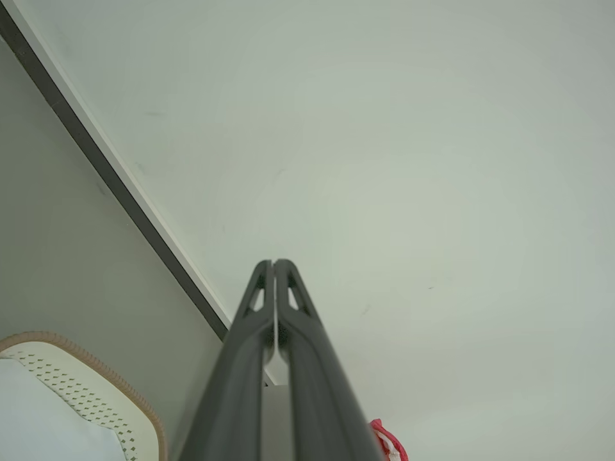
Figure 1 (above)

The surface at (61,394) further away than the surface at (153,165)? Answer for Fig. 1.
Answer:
no
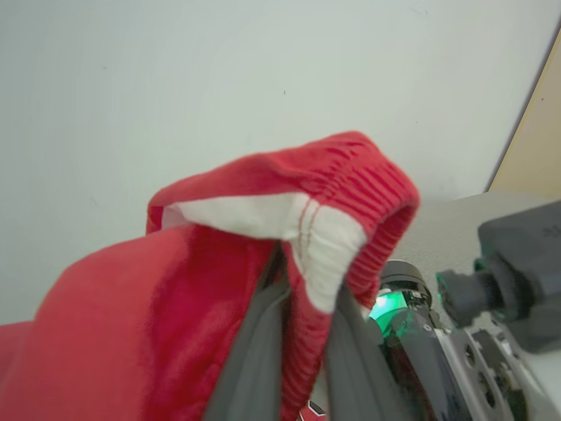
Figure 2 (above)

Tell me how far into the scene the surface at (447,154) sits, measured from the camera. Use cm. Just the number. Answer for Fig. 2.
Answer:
120.4
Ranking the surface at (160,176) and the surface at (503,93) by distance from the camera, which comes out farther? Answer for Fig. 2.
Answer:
surface at (503,93)
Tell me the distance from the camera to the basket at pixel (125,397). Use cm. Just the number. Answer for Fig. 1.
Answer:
39.6
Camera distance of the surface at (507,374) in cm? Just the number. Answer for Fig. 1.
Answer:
93.2
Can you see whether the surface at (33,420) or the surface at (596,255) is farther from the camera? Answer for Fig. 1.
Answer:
surface at (596,255)
